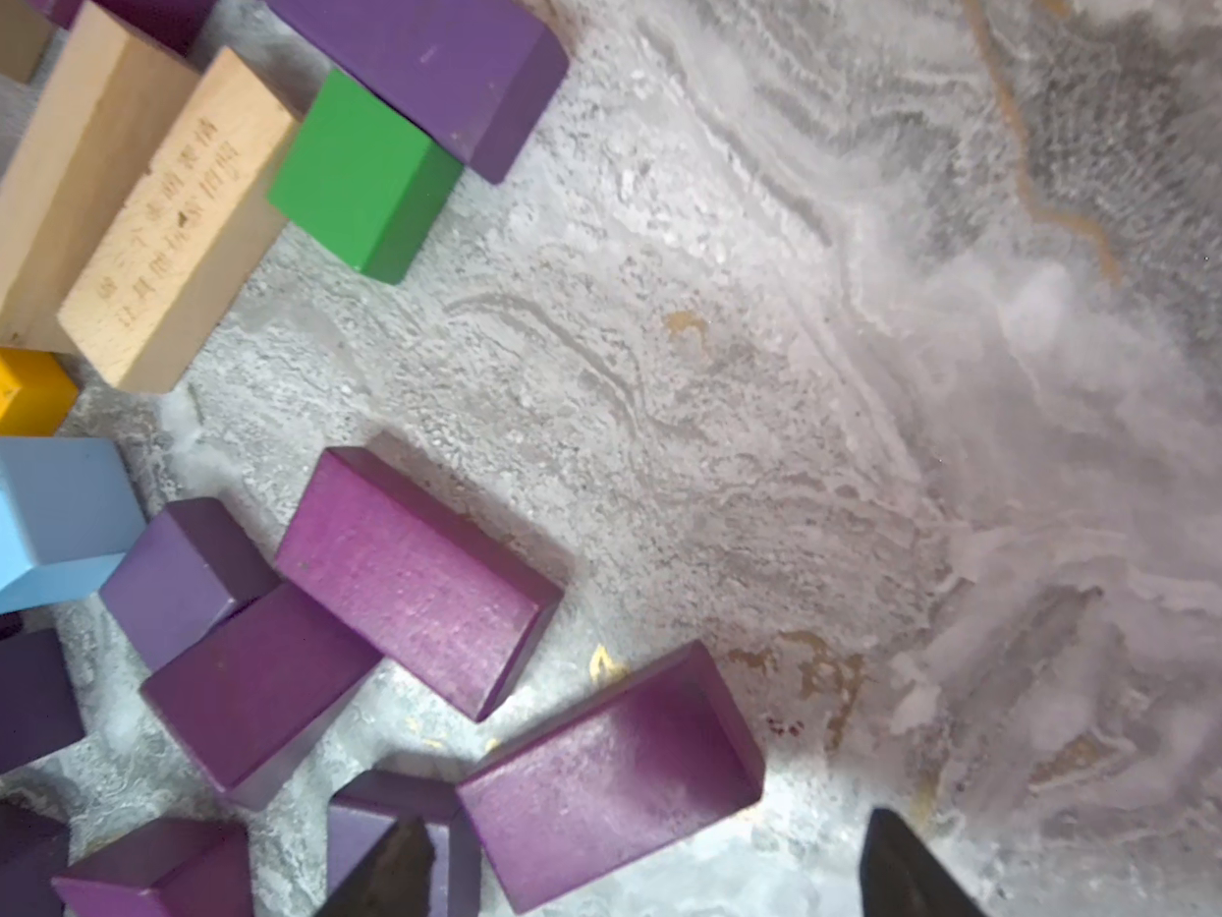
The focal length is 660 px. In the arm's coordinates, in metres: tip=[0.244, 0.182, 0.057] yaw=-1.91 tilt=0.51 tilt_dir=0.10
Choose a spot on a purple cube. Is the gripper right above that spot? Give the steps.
Purple cube: at (382, 552)
Spot straight below the gripper: (679, 752)
Error right in the image ≈ -0.065 m
Error up in the image ≈ 0.034 m
Image right, in the arm's axes = (cos(yaw), sin(yaw)) = (cos(-1.91), sin(-1.91)) = (-0.333, -0.943)
Image up, in the arm's axes = (-sin(yaw), cos(yaw)) = (0.943, -0.333)
Move = error right · image right + error up · image up = -0.065 · (-0.333, -0.943) + 0.034 · (0.943, -0.333) = (0.054, 0.050) m
New position = tip + move = (0.244, 0.182) + (0.054, 0.050) = (0.298, 0.232) m
Length of the move = √(0.054² + 0.050²) = 0.074 m
Lined up (within 0.02 m)? 0.074 ≥ 0.02, so no
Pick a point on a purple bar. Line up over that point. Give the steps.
Purple bar: at (644, 766)
Spot straight below the gripper: (679, 752)
Error right in the image ≈ -0.008 m
Error up in the image ≈ -0.003 m
Image right, in the arm's axes = (cos(yaw), sin(yaw)) = (cos(-1.91), sin(-1.91)) = (-0.333, -0.943)
Image up, in the arm's axes = (-sin(yaw), cos(yaw)) = (0.943, -0.333)
Move = error right · image right + error up · image up = -0.008 · (-0.333, -0.943) + (-0.003) · (0.943, -0.333) = (0.000, 0.009) m
New position = tip + move = (0.244, 0.182) + (0.000, 0.009) = (0.244, 0.191) m
Length of the move = √(0.000² + 0.009²) = 0.009 m
Already lined up (within 0.02 m)? 0.009 < 0.02, so yes
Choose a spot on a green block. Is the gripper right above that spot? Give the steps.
Green block: at (362, 184)
Spot straight below the gripper: (679, 752)
Error right in the image ≈ -0.067 m
Error up in the image ≈ 0.107 m
Image right, in the arm's axes = (cos(yaw), sin(yaw)) = (cos(-1.91), sin(-1.91)) = (-0.333, -0.943)
Image up, in the arm's axes = (-sin(yaw), cos(yaw)) = (0.943, -0.333)
Move = error right · image right + error up · image up = -0.067 · (-0.333, -0.943) + 0.107 · (0.943, -0.333) = (0.123, 0.028) m
New position = tip + move = (0.244, 0.182) + (0.123, 0.028) = (0.367, 0.210) m
Length of the move = √(0.123² + 0.028²) = 0.126 m
Lined up (within 0.02 m)? 0.126 ≥ 0.02, so no
